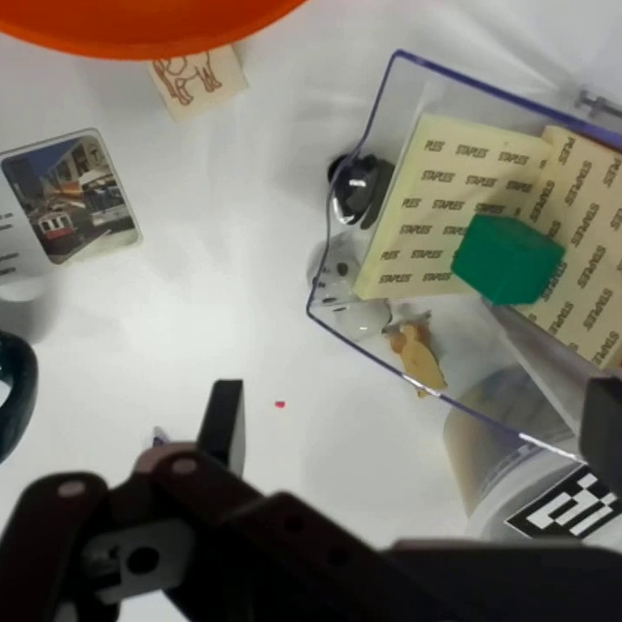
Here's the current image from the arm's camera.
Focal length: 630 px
A gripper closing on the green block needs an opening of about 1.7 inches.
From the lens, the round tub is about 12.8 inches away.
The camera is separated from the green block by 10.6 inches.
